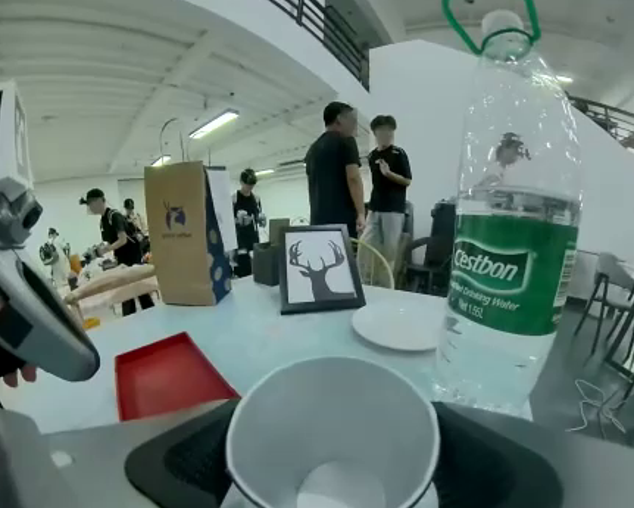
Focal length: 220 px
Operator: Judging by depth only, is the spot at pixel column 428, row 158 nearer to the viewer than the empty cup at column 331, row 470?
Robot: nope
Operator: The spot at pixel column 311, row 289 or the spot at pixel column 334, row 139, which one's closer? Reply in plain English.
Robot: That would be the spot at pixel column 311, row 289.
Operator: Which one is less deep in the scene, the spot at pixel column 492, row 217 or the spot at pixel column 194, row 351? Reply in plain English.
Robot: The spot at pixel column 492, row 217, I think.
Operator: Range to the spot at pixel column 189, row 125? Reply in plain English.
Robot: Around 342.5 centimetres.
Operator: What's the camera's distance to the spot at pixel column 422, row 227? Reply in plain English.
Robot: The depth is 264.6 centimetres.
